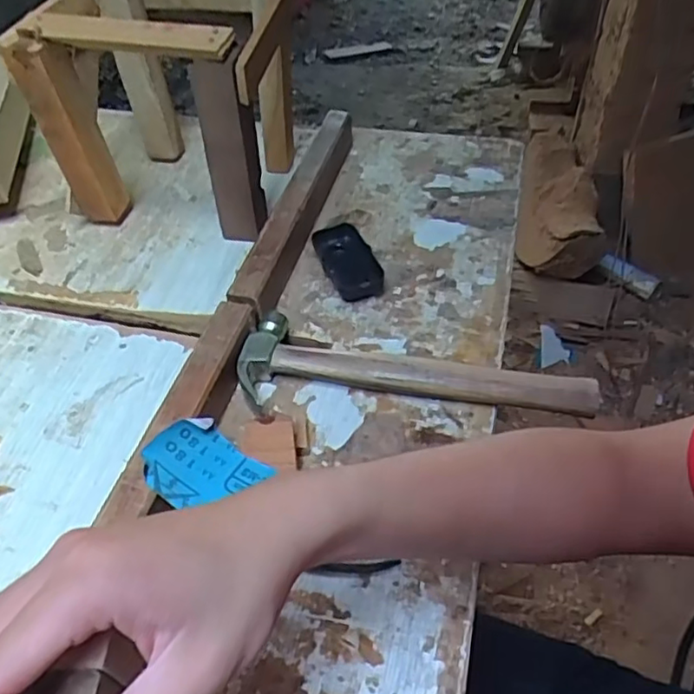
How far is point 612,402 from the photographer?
1448 millimetres

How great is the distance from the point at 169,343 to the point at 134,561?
415 mm

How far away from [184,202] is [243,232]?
0.507 feet

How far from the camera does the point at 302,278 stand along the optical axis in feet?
2.246

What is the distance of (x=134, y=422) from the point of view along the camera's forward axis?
0.558 meters

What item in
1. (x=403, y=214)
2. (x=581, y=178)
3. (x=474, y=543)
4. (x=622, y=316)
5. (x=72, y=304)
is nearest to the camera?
(x=474, y=543)

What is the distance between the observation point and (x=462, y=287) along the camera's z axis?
65.9 centimetres

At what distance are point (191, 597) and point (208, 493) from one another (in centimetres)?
22.9

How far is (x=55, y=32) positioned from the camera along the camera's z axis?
633 mm

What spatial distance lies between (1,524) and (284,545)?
1.122ft

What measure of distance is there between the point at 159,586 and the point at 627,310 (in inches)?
64.82

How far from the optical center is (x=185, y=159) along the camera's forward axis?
2.968 ft

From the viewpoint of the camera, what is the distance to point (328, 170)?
0.794m

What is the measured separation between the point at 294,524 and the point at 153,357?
1.255ft

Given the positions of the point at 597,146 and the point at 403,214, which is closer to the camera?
the point at 403,214

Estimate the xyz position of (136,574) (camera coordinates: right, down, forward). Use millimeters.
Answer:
(-76, 83, 224)

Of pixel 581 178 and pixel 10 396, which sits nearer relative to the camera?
pixel 10 396

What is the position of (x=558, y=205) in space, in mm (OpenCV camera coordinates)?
(594, -399, 1739)

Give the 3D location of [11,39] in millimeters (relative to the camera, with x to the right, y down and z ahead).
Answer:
(-340, -312, 627)

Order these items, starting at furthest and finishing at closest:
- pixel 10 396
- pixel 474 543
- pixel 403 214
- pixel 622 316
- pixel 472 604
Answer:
pixel 622 316 > pixel 403 214 > pixel 10 396 > pixel 472 604 > pixel 474 543

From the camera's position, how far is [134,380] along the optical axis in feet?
1.930

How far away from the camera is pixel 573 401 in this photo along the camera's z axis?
1.695 feet

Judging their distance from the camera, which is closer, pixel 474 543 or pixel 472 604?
pixel 474 543
